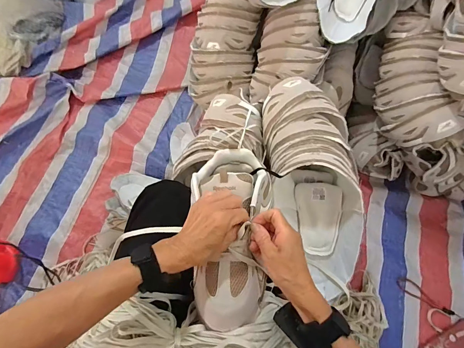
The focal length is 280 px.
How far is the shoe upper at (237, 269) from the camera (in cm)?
42.0
